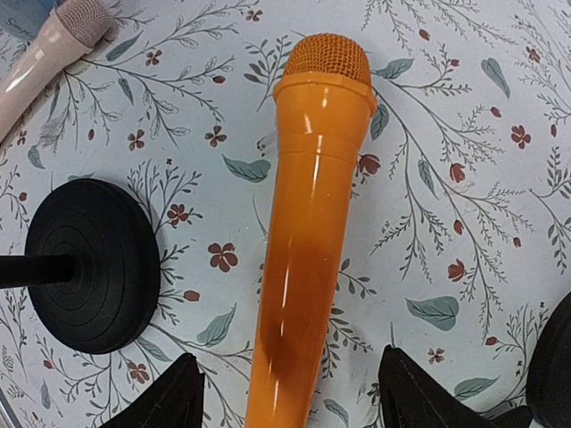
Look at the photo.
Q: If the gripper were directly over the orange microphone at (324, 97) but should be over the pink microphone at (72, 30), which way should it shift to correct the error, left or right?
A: left
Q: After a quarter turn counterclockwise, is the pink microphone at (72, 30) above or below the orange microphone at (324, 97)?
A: below
